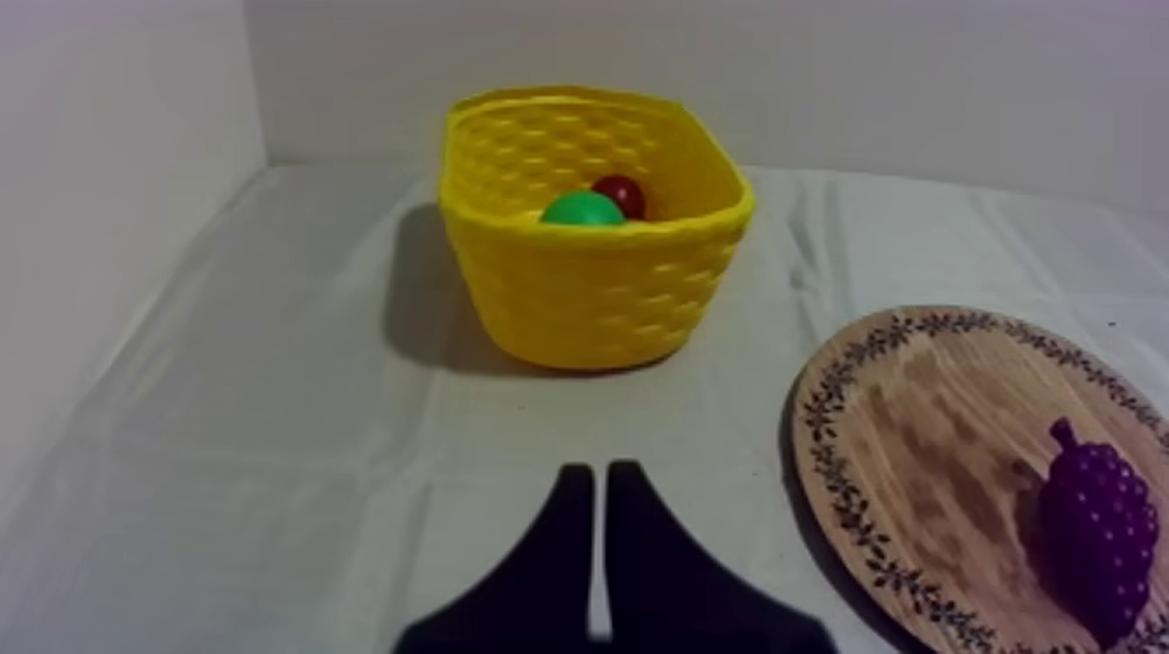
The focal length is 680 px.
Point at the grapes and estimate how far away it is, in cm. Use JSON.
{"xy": [1096, 533], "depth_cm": 27.7}
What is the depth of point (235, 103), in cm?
60.1
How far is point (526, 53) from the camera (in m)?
0.627
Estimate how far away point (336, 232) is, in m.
0.572
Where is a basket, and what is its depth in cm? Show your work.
Pixel: (592, 287)
Edge pixels: (443, 211), (734, 249)
Apparent size = √((734 - 443)² + (249 - 211)²) = 293 px
Actual size ≈ 17.2 cm
Depth = focal length × actual size / apparent size = 680 × 17.2 / 293 = 39.9 cm
